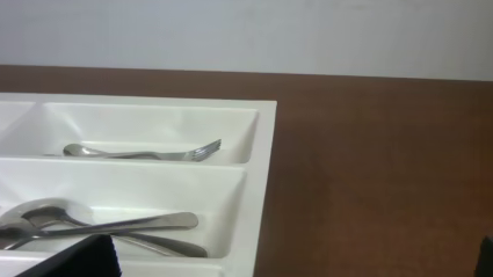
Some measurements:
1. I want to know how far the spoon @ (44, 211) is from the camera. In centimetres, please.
About 32.5 cm.
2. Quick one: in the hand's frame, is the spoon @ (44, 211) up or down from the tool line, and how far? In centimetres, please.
14.0 cm down.
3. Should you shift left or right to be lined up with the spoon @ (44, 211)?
Left.
